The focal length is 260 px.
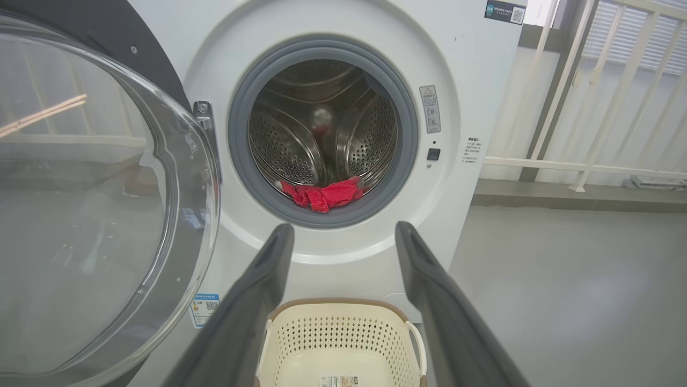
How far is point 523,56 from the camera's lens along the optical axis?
125.3 centimetres

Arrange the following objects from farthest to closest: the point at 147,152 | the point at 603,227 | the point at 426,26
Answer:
the point at 603,227, the point at 426,26, the point at 147,152

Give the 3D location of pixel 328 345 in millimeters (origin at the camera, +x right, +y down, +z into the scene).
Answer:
(-34, 357, 590)

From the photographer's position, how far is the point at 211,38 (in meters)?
0.367

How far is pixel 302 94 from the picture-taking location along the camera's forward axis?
73.9cm

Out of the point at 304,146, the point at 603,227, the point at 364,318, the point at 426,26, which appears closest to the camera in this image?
the point at 426,26

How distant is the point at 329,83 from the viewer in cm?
72.2

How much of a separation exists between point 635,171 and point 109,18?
7.526 feet

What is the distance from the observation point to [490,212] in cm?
129.7

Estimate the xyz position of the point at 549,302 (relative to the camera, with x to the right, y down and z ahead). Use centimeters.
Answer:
(62.9, 35.0, 77.8)

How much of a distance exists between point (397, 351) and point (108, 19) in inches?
26.85

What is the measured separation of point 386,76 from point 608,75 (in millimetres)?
1628

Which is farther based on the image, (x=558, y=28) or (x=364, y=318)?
(x=558, y=28)

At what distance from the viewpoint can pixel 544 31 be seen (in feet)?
3.967

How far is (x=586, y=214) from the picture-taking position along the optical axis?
1.325 meters

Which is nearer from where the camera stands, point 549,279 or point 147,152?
point 147,152

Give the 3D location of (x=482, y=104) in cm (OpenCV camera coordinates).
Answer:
(23.6, -14.2, 44.2)

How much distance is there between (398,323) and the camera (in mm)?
545

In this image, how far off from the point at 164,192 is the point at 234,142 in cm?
15.1

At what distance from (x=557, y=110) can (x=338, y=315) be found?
1.581 metres

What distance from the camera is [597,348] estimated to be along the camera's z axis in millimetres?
632

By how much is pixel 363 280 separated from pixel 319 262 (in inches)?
4.31

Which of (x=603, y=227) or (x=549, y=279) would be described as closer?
(x=549, y=279)
